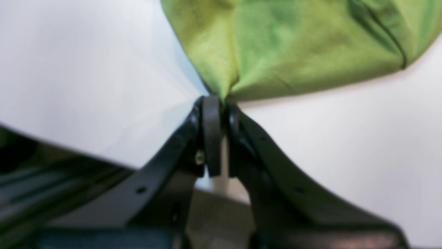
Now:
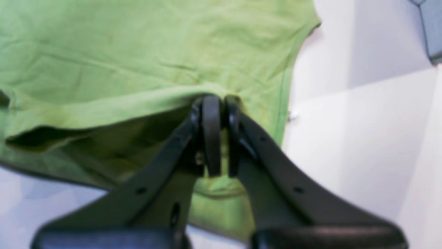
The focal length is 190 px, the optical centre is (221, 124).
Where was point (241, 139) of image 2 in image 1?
on the gripper
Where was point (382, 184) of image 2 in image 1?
out of view
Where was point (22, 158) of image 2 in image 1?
out of view
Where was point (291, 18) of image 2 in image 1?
out of view
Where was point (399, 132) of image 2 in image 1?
out of view
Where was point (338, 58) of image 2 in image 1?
out of view
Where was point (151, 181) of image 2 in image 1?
on the gripper
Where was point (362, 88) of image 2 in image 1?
out of view
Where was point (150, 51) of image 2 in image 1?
out of view
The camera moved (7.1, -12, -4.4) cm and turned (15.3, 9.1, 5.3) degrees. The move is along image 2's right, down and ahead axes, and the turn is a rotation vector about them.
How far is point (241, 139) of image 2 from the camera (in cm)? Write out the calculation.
In image 1: it moves with the camera, so can't triangulate
Estimated depth ≈ 9.0 cm
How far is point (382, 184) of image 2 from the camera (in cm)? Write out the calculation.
In image 1: out of view, so can't triangulate
Estimated depth ≈ 21.2 cm
